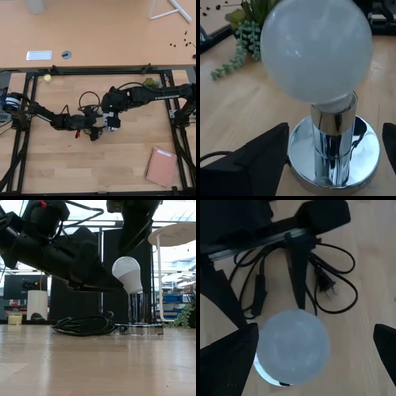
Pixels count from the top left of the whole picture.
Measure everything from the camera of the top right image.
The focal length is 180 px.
the upright chrome socket at (333, 143) observed depth (centimeters) = 14.9
range to point (387, 186) (centimeters) = 15.8
point (236, 134) z distance from camera (centimeters) = 23.8
point (383, 136) compared to point (393, 83), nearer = point (383, 136)
camera depth of point (227, 113) (centimeters) = 27.2
farther of point (366, 84) and point (269, 163) = point (366, 84)
